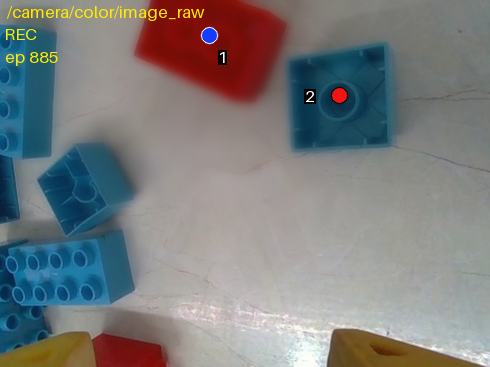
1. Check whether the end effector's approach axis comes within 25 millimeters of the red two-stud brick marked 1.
no
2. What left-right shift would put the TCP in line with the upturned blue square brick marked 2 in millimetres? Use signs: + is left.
-44
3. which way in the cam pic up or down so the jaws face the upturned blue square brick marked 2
up
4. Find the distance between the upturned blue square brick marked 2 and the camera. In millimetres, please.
146
